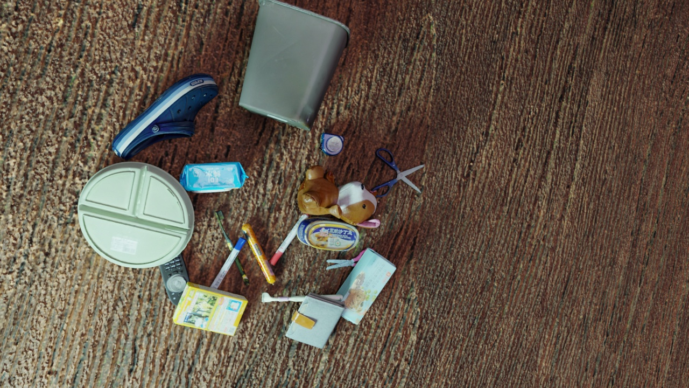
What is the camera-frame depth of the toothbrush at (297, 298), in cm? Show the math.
Opposite edges: (261, 297), (343, 297)
True span across the line of sight ≈ 19.2 cm
Span in pixels = 343 - 261 = 82 px
Focal length ≈ 490 px
Distance from the camera = focal length × true span / span in pixels = 490 × 19.2 / 82 = 114.7 cm
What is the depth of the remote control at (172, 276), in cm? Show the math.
Opposite edges: (166, 262), (177, 304)
True span across the line of sight ≈ 9.3 cm
Span in pixels = √((177 - 166)² + (304 - 262)²) = 43 px
Distance from the camera = focal length × true span / span in pixels = 490 × 9.3 / 43 = 106.0 cm
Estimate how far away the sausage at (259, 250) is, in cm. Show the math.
Opposite edges: (243, 223), (274, 283)
True span across the line of sight ≈ 15.4 cm
Span in pixels = √((274 - 243)² + (283 - 223)²) = 68 px
Distance from the camera = focal length × true span / span in pixels = 490 × 15.4 / 68 = 111.0 cm
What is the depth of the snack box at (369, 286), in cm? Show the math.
Opposite edges: (383, 257), (342, 317)
True span across the line of sight ≈ 17.9 cm
Span in pixels = √((383 - 342)² + (317 - 257)²) = 73 px
Distance from the camera = focal length × true span / span in pixels = 490 × 17.9 / 73 = 120.2 cm
